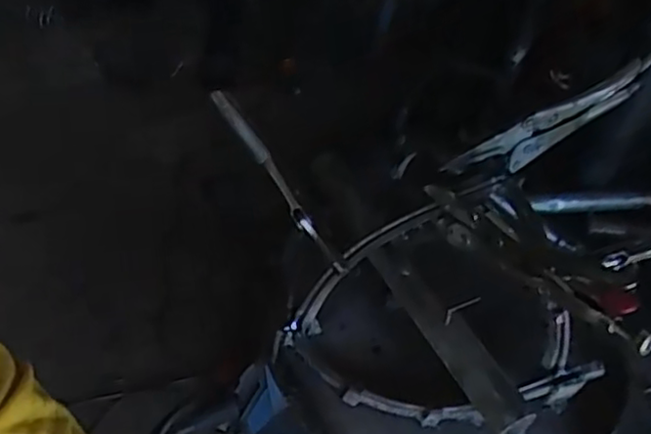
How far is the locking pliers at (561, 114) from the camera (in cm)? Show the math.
Edge pixels: (448, 171), (650, 56)
True size across the line of sight: about 19.5 cm
Apparent size = sqrt((650 - 448)^2 + (171 - 56)^2) = 232 px
Focal length: about 680 px
Distance from the camera = focal length * true size / apparent size = 680 * 19.5 / 232 = 57.2 cm
